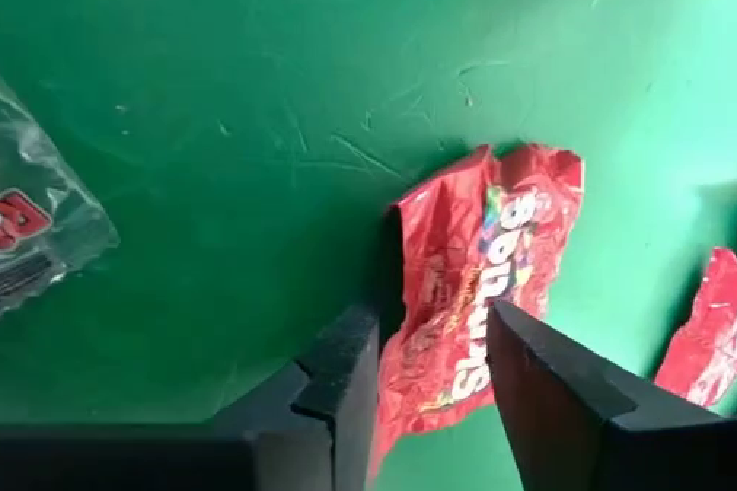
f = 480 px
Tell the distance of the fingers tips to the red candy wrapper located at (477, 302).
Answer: 1.0 centimeters.
